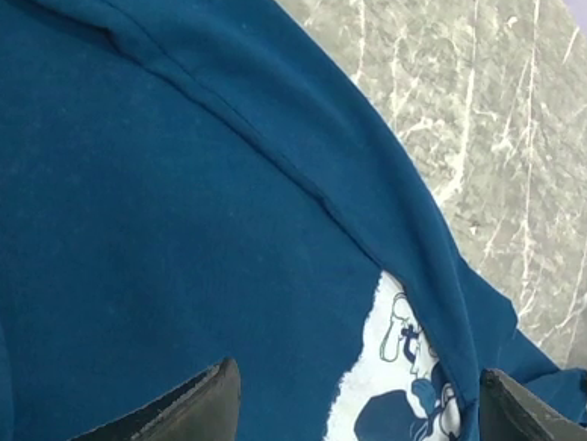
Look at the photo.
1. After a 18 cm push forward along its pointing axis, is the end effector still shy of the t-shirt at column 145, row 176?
no
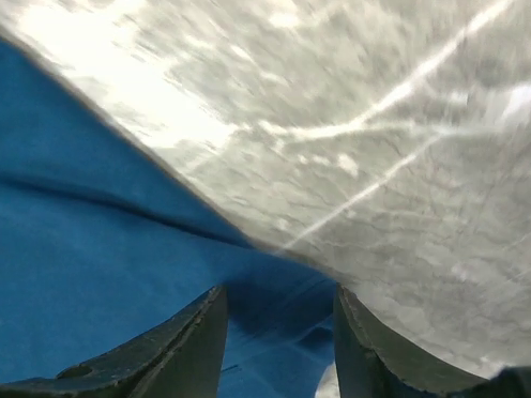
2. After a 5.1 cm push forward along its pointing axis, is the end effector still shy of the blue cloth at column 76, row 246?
no
